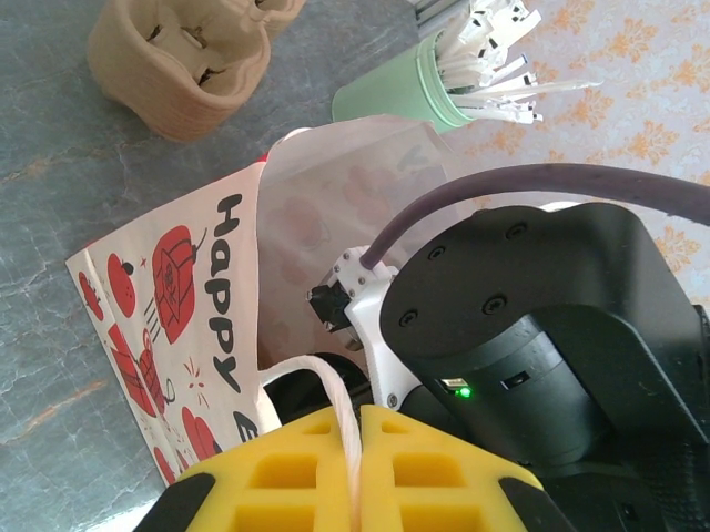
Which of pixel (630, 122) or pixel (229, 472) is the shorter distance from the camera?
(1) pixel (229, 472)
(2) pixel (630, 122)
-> 1
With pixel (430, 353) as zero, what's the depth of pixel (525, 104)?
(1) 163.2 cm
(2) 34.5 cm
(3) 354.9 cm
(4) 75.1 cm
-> 2
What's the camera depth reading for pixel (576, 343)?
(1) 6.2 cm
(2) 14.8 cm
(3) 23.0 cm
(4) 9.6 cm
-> 4
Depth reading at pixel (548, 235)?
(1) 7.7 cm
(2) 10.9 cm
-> 2
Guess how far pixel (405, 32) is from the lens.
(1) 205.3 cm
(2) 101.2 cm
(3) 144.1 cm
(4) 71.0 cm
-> 4
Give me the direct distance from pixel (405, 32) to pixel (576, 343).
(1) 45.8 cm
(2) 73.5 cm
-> 2
